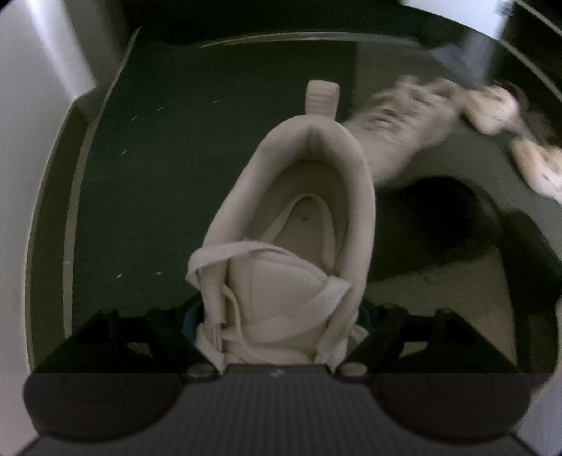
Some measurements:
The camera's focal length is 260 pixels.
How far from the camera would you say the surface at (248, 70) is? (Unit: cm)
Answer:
Its depth is about 41.2 cm.
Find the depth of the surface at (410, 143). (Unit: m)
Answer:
The surface at (410, 143) sits about 0.265 m away.
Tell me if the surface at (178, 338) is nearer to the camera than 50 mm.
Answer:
No.
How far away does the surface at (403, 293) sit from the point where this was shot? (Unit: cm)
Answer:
Its depth is about 24.5 cm.
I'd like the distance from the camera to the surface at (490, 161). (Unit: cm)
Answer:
Its depth is about 35.5 cm.
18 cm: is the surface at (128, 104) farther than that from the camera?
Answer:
Yes.
